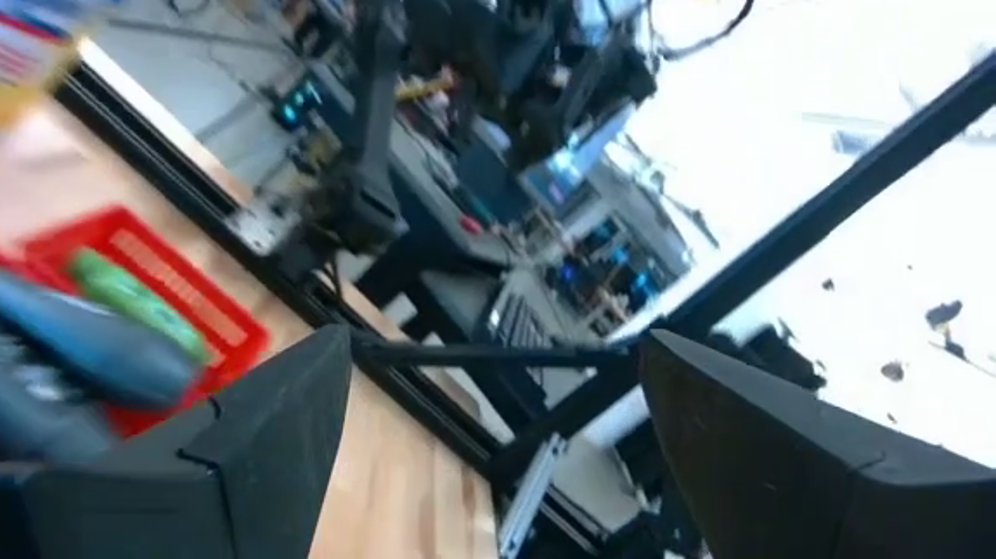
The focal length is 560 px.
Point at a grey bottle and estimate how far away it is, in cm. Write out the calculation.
Position in the image: (92, 340)
Opposite edges: (62, 370), (97, 304)
Size in the image = sqrt((97 - 62)**2 + (370 - 304)**2) = 75 px
True size ~ 4.1 cm
Depth = focal length * true size / size in the image = 560 * 4.1 / 75 = 30.6 cm
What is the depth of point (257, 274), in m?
0.621
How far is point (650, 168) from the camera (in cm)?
379.9
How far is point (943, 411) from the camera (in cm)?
258.5
